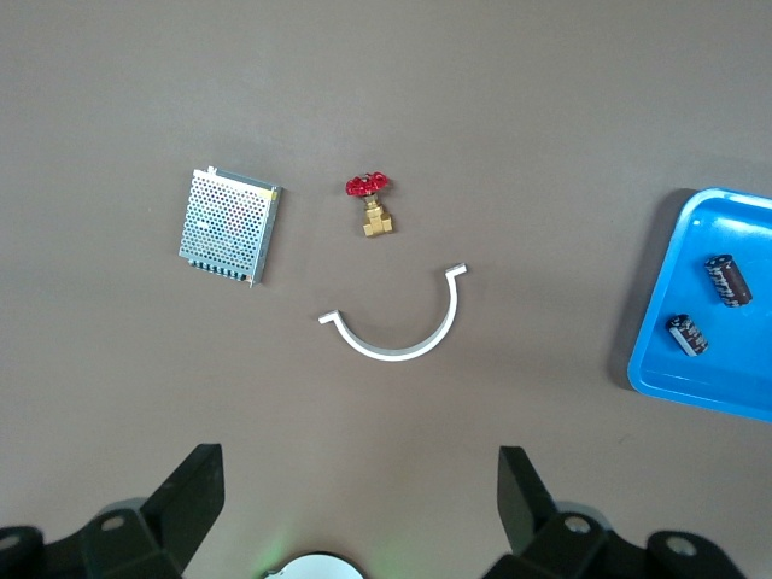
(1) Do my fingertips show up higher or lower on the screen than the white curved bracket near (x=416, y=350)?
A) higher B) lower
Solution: B
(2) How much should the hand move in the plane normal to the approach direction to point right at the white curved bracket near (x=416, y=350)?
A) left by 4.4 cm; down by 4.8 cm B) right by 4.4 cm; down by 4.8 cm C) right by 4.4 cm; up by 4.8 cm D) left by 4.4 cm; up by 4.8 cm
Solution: B
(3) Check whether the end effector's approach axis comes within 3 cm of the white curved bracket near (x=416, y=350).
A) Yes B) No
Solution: B
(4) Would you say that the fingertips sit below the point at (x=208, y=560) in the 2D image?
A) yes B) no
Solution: B
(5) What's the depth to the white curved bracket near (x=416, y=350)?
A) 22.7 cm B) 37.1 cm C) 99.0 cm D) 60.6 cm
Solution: D
